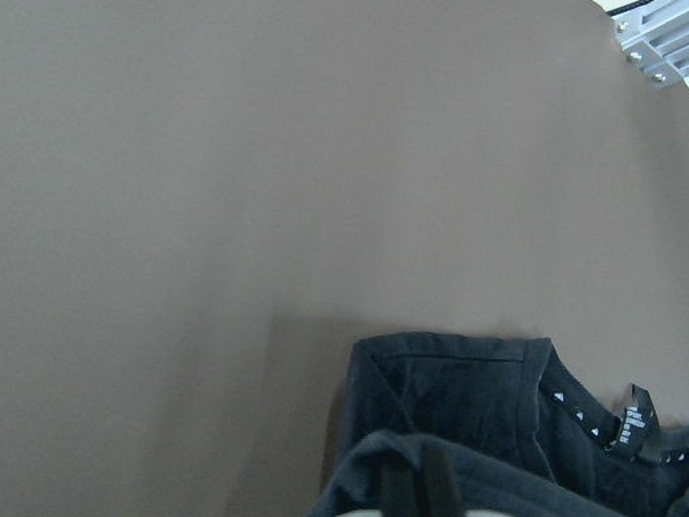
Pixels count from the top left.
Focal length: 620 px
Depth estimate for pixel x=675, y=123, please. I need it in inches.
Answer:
~20.5 in
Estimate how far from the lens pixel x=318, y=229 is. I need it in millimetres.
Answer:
~321 mm
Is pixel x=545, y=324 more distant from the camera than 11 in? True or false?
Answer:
true
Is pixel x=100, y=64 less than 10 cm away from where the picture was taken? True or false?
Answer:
false
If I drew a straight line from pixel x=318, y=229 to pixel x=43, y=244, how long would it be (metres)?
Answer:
~0.128 m
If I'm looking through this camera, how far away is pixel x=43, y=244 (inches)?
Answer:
~9.9 in
